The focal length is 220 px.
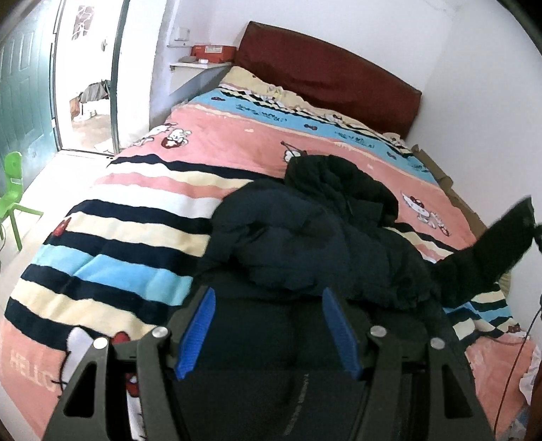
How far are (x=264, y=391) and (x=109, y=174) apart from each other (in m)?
0.511

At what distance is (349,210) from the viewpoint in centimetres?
45.8

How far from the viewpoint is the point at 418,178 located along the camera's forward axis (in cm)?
104.6

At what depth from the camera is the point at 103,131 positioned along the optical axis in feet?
4.729

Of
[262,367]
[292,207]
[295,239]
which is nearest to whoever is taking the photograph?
[262,367]

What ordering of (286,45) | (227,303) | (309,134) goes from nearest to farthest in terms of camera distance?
(227,303), (309,134), (286,45)

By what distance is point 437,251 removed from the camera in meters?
0.560

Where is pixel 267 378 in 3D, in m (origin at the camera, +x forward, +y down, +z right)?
(0.168, 0.151, -0.003)

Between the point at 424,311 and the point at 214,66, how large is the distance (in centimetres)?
149.6

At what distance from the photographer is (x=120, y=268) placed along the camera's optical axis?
0.841 ft

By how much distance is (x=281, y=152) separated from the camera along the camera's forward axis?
2.266 ft

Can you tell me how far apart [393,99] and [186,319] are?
1900 mm

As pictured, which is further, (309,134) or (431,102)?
(431,102)

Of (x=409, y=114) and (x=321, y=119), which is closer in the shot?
(x=321, y=119)

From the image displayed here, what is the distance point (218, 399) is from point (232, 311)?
0.103 meters

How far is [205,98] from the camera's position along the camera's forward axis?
0.976 meters

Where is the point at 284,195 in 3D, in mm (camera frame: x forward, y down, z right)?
(357, -42, 23)

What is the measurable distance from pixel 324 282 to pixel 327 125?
3.631 ft

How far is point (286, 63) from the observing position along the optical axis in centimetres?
123.3

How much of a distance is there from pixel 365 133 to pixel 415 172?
0.415 meters

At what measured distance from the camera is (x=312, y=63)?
4.020 ft

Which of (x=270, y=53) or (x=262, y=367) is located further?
(x=270, y=53)

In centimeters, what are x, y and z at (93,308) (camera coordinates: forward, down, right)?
(19.2, 11.0, -23.1)
